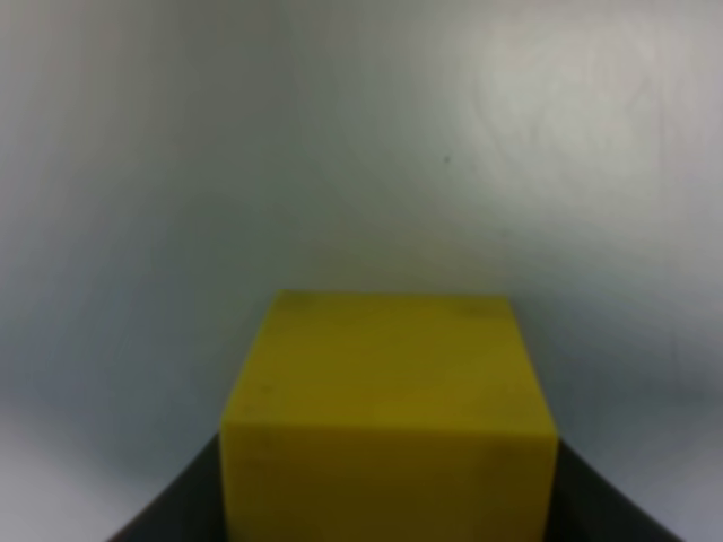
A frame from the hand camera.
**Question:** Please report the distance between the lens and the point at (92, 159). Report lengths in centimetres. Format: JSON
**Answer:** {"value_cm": 12.3}

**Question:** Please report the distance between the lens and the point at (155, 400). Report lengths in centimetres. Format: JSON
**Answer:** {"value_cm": 14.1}

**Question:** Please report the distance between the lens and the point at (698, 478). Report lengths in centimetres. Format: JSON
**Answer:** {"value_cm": 13.9}

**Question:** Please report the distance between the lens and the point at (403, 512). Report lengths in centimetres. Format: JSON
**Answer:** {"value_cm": 9.4}

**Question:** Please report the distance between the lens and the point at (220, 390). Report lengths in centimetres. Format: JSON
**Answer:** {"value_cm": 14.0}

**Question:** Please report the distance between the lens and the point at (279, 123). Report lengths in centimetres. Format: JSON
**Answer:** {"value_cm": 11.9}

